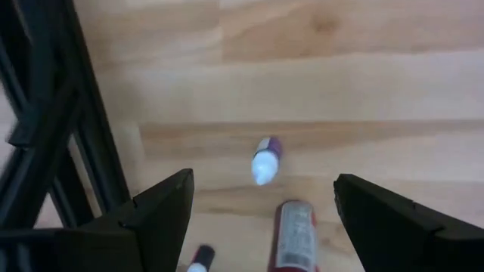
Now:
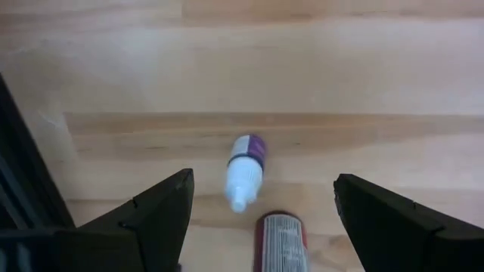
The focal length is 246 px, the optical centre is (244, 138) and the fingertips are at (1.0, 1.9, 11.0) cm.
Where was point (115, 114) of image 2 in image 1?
[174, 124]
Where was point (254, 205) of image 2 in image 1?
[273, 195]
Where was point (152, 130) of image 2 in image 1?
[199, 135]
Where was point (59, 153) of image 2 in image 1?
[132, 155]
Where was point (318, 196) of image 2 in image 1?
[325, 185]
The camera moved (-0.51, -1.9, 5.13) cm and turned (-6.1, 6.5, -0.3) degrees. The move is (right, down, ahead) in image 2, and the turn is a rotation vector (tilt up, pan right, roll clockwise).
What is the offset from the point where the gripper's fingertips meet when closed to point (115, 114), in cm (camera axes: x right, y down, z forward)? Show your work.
Match in image 1: (174, 124)
Lens distortion: small
Corrected for the turn = (174, 124) rotated by (6.1, -6.5, 0.3) degrees = (142, 96)
Shift in x = 142 - 115 = 27 px
Pixels from centre = 142 - 244 = -102 px
Depth = (focal length * move right - pixels from centre * move ahead) / shift = (246 * (-0.51) - (-102) * 5.13) / 27 = (-125.46 - (-523.26)) / 27 = 397.8 / 27 = 14.7 cm
Right of the camera = (x - centre x) * depth / focal length = (115 - 244) * 14.7 / 246 = -7.7 cm
Down from the camera = (y - centre y) * depth / focal length = (114 - 138) * 14.7 / 246 = -1.4 cm
Offset = (right, down, depth) - fingertips = (-7.7, -1.4, 14.7) - (1.0, 1.9, 11.0) = (-8.7, -3.3, 3.7) cm
Is that point where the fingertips would close? no
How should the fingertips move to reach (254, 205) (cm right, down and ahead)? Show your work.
Match in image 1: (273, 195)
Lens distortion: small
Corrected for the turn = (273, 195) rotated by (6.1, -6.5, 0.3) degrees = (244, 168)
Shift in y = 168 - 205 = -37 px
Pixels from centre = 168 - 138 = 30 px
Depth = (focal length * move down - pixels from centre * move ahead) / shift = (246 * (-1.9) - 30 * 5.13) / (-37) = (-467.4 - 153.9) / (-37) = -621.3 / (-37) = 16.8 cm
Right of the camera = (x - centre x) * depth / focal length = (254 - 244) * 16.8 / 246 = 0.7 cm
Down from the camera = (y - centre y) * depth / focal length = (205 - 138) * 16.8 / 246 = 4.6 cm
Offset = (right, down, depth) - fingertips = (0.7, 4.6, 16.8) - (1.0, 1.9, 11.0) = (-0.3, 2.7, 5.8) cm
Is that point where the fingertips would close? no
